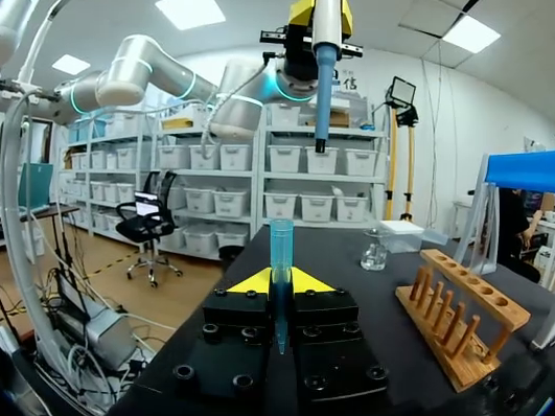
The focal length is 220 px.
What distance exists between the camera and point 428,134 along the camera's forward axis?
2.131 m

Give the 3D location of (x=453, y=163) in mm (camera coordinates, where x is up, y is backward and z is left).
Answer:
(518, -2131, -2257)

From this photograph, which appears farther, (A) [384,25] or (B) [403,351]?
(A) [384,25]

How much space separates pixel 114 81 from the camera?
0.337 m

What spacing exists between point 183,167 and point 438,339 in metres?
2.267

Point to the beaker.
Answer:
(374, 251)

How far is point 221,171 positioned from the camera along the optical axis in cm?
198.6

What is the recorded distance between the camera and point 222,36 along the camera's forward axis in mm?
2023

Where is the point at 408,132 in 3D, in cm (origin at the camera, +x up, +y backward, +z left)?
(85.8, -214.2, -153.0)

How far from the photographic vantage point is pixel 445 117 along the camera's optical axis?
2061 mm

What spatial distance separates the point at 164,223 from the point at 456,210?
313.9 centimetres

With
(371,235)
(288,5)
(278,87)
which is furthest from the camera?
(288,5)

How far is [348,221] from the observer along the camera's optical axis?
76.30 inches

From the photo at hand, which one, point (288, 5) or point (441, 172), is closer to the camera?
point (288, 5)

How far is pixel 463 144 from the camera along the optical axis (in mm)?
2070

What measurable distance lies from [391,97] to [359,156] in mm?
600

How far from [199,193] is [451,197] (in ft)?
9.739

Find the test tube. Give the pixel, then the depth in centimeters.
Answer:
(281, 243), 10.1 centimeters

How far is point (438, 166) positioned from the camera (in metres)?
2.166
